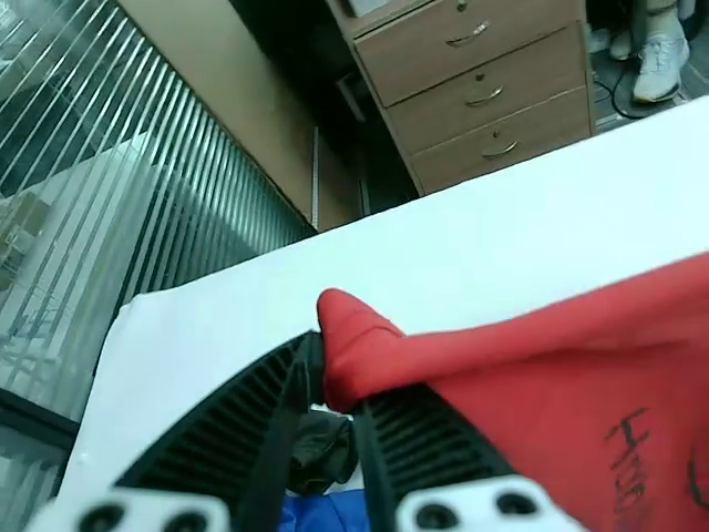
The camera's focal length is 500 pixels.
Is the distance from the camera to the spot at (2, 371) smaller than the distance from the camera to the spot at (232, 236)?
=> yep
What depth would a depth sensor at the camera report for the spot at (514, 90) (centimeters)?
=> 129.9 centimeters
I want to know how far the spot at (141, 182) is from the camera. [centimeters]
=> 94.5 centimeters
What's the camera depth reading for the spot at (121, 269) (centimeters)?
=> 83.4 centimeters
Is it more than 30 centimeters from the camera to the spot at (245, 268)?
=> yep
